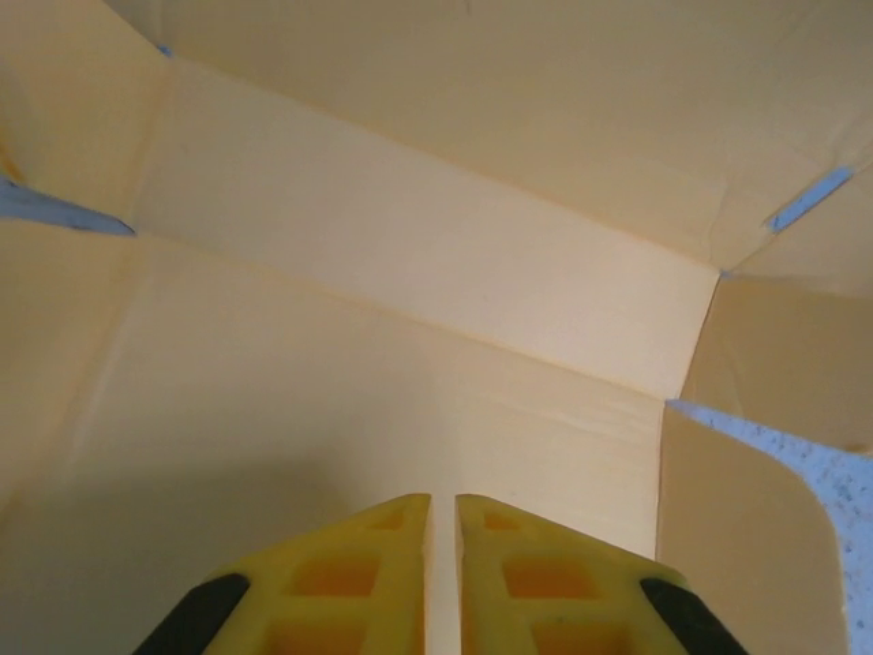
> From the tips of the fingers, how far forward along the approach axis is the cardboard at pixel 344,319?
0.04 metres
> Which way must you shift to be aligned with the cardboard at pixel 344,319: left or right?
left
